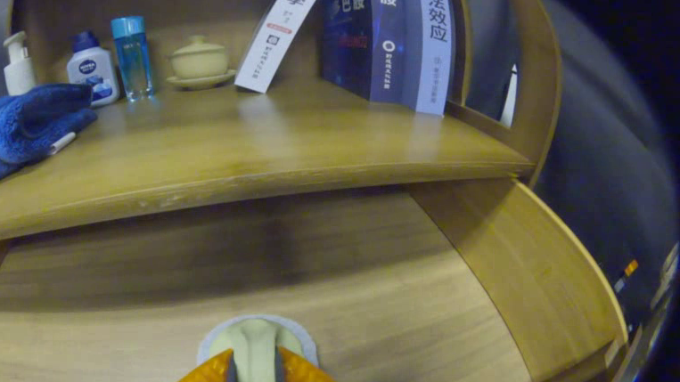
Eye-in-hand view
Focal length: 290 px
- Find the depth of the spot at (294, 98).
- about 0.261 meters
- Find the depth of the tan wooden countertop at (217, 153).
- about 0.141 meters
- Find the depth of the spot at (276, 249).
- about 0.238 meters
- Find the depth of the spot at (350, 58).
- about 0.298 meters
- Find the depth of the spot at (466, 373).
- about 0.157 meters
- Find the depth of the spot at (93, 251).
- about 0.197 meters
